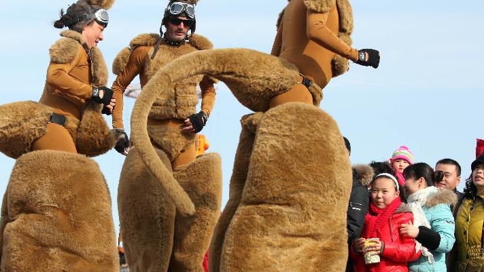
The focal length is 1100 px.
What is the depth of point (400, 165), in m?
9.383
